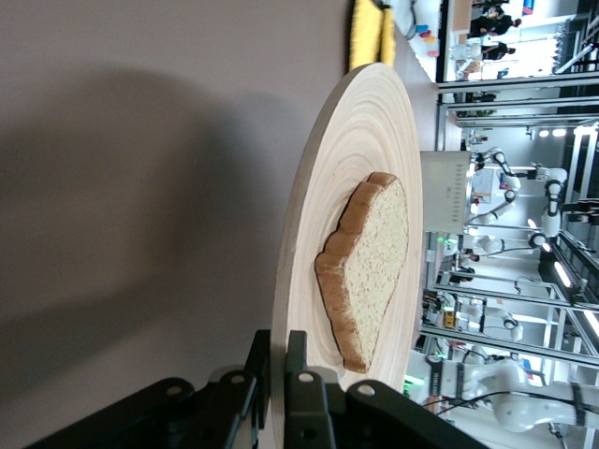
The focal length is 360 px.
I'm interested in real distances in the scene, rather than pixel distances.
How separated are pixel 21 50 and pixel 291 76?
0.263 m

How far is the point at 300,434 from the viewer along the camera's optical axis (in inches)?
3.36

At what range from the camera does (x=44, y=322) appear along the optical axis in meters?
0.175

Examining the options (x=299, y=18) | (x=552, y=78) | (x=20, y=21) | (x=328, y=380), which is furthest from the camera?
(x=552, y=78)

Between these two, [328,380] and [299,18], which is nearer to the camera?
[328,380]

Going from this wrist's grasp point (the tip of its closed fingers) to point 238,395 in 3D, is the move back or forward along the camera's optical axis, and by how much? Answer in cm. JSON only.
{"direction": "back", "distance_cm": 5.7}

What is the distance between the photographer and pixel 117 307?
211 mm

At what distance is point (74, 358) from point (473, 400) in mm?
1156

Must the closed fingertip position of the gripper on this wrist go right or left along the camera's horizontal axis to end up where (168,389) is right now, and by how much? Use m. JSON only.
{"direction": "left", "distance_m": 0.030}

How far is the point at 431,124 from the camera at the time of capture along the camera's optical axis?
156.6 centimetres

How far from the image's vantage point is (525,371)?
3.643 ft

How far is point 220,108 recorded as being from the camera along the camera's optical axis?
0.923ft

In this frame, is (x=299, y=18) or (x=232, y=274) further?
(x=299, y=18)

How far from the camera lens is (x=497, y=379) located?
3.578 feet

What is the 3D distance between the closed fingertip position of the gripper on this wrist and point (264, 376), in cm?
3.5

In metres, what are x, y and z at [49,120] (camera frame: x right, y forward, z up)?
(-0.119, 0.169, 0.051)

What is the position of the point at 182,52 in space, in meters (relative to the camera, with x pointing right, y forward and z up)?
(-0.080, 0.240, 0.117)

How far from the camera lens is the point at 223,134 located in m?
0.288

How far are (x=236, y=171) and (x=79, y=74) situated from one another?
0.467 feet

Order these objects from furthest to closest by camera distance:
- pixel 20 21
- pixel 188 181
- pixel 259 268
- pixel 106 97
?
1. pixel 259 268
2. pixel 188 181
3. pixel 106 97
4. pixel 20 21

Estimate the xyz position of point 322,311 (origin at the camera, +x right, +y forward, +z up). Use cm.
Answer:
(1.2, 21.5, -4.9)

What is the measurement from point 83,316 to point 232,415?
0.464 ft

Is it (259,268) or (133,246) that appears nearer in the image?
(133,246)

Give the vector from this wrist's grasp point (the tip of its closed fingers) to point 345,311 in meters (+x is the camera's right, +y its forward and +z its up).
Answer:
(0.036, 0.052, 0.013)

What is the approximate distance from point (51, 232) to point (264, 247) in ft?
0.674

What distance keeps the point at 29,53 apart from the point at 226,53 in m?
0.149

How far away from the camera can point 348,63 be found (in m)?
0.538
